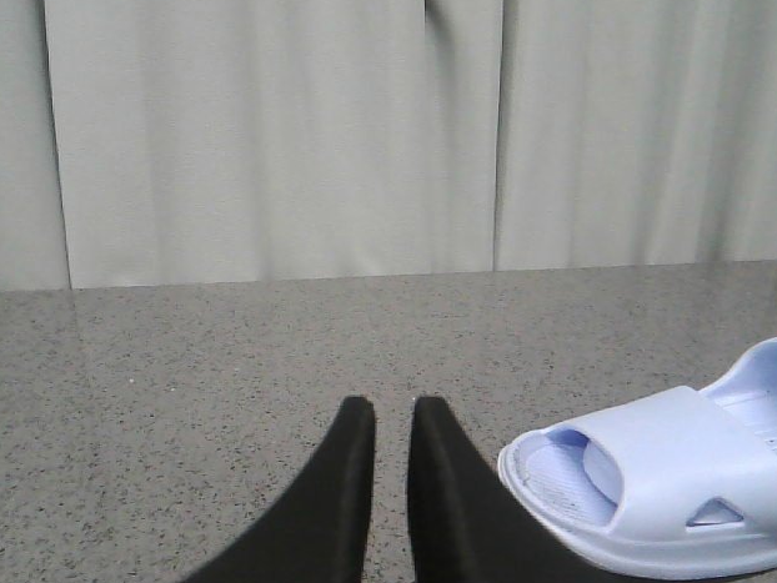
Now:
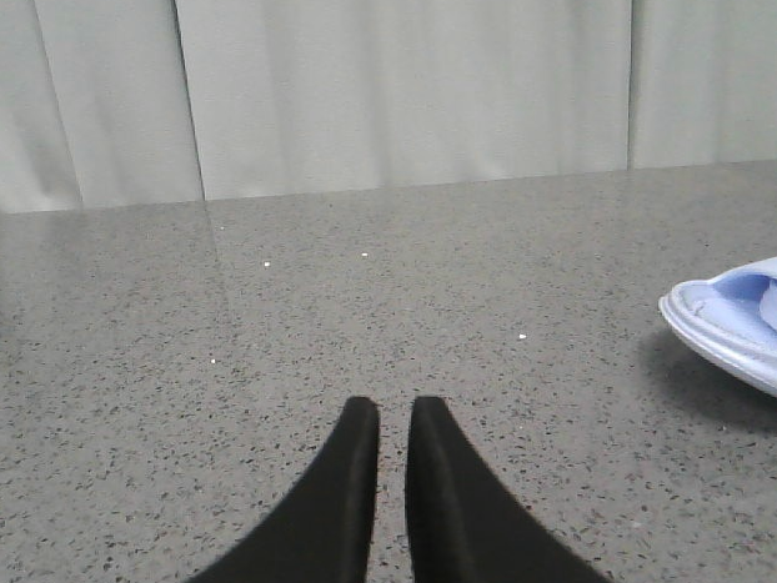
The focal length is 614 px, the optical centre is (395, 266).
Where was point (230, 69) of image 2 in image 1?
[106, 160]
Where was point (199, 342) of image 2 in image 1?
[49, 487]
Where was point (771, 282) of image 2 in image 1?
[589, 441]
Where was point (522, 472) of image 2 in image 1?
out of view
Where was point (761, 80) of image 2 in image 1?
[606, 197]
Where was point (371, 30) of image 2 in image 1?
[256, 131]
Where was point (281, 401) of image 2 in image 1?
[133, 566]
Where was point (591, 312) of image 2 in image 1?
hidden
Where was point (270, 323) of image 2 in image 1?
[129, 461]
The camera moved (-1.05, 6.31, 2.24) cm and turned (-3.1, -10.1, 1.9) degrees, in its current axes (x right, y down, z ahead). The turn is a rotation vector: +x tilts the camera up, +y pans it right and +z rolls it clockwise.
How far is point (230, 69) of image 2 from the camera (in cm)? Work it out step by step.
Match in image 1: (106, 160)
Lens distortion: small
With the camera's turn undone = (106, 160) rotated by (3.1, 10.1, -1.9) degrees = (223, 141)
Shift in y = 141 − 69 = 72 px
Pixels from centre = 141 − 266 = -125 px
Depth = (focal length × move down − pixels from centre × move ahead) / shift = (614 × 6.31 − (-125) × 2.24) / 72 = (3874.34 − (-280)) / 72 = 4154.34 / 72 = 57.7 cm
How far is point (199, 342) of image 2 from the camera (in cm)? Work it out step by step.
Match in image 1: (49, 487)
Lens distortion: small
With the camera's turn undone = (49, 487) rotated by (3.1, 10.1, -1.9) degrees = (191, 444)
Shift in y = 444 − 342 = 102 px
Pixels from centre = 444 − 266 = 178 px
Depth = (focal length × move down − pixels from centre × move ahead) / shift = (614 × 6.31 − 178 × 2.24) / 102 = (3874.34 − 398.72) / 102 = 3475.62 / 102 = 34.1 cm
